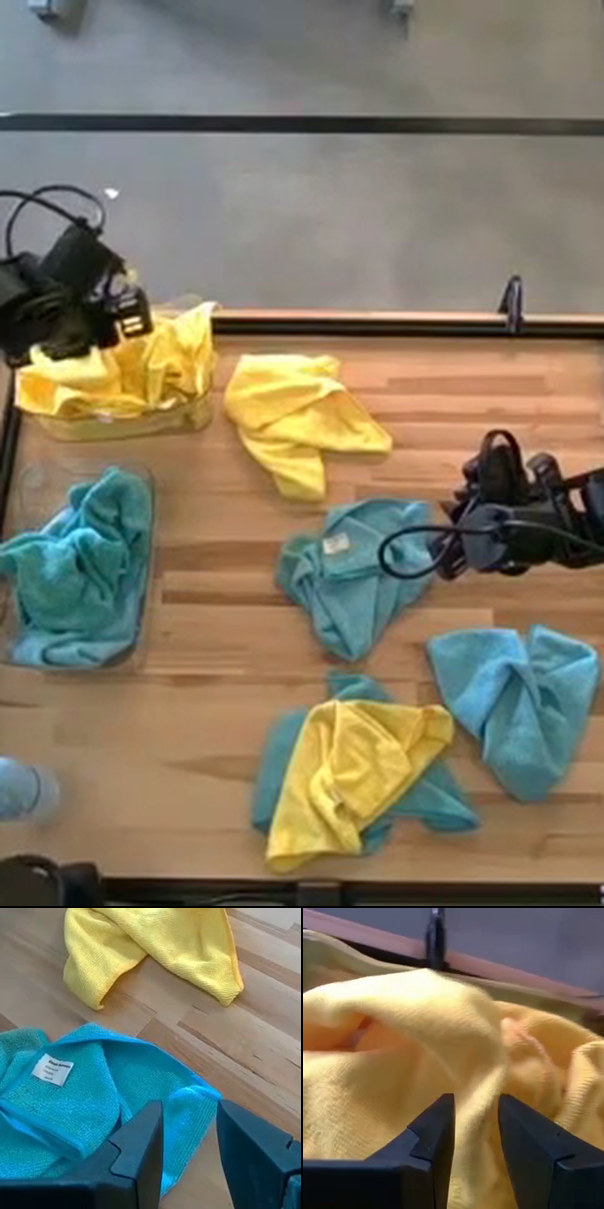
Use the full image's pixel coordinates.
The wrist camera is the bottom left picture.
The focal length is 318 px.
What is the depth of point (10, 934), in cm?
35.1
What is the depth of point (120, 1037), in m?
0.261
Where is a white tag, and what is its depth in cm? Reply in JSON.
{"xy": [48, 1068], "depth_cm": 25.3}
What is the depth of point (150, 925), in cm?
30.6
